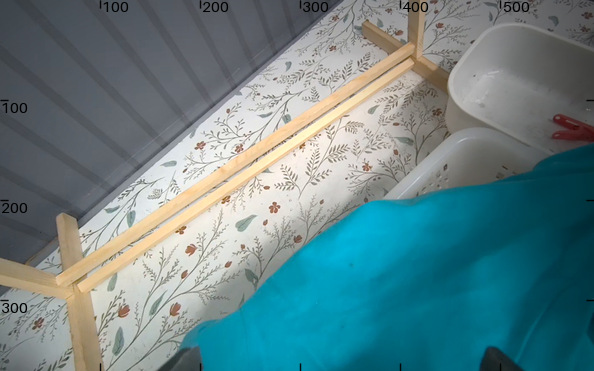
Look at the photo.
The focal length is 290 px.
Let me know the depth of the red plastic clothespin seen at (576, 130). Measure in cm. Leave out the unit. 32.0
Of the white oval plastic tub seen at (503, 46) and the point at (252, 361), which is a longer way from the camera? white oval plastic tub seen at (503, 46)
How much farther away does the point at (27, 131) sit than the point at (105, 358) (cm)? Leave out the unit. 6.9
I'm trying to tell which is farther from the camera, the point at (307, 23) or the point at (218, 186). point at (307, 23)
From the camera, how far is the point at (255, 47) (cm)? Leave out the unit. 60.0
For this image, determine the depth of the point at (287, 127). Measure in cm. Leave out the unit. 42.1
